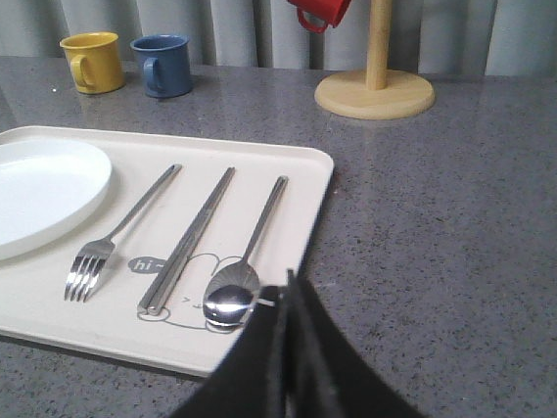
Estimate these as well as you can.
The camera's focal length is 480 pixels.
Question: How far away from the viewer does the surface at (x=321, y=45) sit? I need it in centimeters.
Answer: 71.9 centimeters

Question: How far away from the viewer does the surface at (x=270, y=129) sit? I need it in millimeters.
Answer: 544 millimeters

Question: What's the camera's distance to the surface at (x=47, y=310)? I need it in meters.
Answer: 0.329 meters

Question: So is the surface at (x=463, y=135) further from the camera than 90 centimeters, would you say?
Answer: no

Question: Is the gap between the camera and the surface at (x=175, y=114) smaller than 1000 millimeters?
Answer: yes

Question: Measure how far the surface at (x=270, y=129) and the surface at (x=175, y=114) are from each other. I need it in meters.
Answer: 0.132 meters

